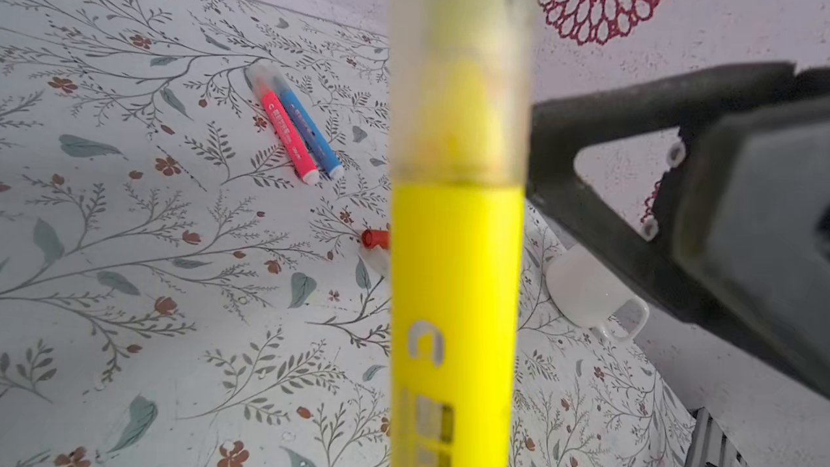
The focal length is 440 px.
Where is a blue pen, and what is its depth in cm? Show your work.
Location: (309, 131)
Opposite edges: (274, 75), (339, 179)
Apparent span = √((339 − 274)² + (179 − 75)²) = 123 px
Real span ≈ 12.2 cm
Depth = focal length × real span / apparent span = 440 × 12.2 / 123 = 43.6 cm
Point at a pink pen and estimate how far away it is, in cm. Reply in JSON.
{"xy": [257, 71], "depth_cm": 42.9}
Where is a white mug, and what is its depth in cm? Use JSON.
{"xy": [578, 297], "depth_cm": 53.5}
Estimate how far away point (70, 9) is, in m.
0.343
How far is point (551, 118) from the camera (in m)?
0.092
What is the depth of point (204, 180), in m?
0.332
